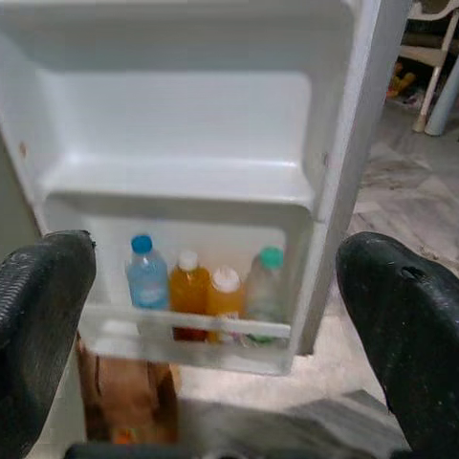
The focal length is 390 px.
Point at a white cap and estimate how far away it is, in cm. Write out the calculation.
Pixel: (227, 281)
Edges: (212, 279), (239, 279)
Size in pixels = 239 − 212 = 27 px
True size ≈ 3.8 cm
Depth = focal length × true size ÷ size in pixels = 390 × 3.8 ÷ 27 = 54.9 cm
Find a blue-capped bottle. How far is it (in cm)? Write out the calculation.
Pixel: (145, 273)
Edges: (126, 273), (166, 271)
Size in pixels = √((166 − 126)² + (273 − 271)²) = 40 px
True size ≈ 5.8 cm
Depth = focal length × true size ÷ size in pixels = 390 × 5.8 ÷ 40 = 56.5 cm
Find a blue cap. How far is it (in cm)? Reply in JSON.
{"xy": [142, 243], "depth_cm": 54.2}
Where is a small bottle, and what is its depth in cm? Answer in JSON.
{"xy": [190, 279], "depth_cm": 55.4}
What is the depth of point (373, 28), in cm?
30.5
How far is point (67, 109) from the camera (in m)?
0.46
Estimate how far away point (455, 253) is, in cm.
120.2
